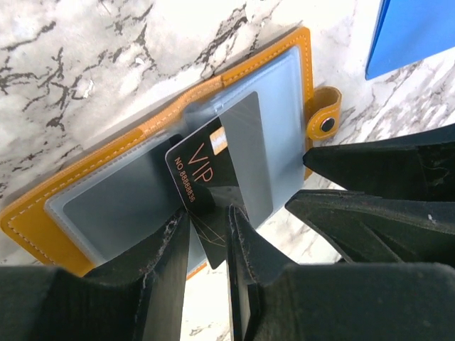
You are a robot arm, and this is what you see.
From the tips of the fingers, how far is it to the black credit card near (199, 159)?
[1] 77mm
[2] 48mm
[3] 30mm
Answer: [3]
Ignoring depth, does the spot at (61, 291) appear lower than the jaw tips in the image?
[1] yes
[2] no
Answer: [1]
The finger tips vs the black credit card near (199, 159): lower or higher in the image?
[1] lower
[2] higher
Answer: [1]
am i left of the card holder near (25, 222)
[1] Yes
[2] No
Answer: [2]
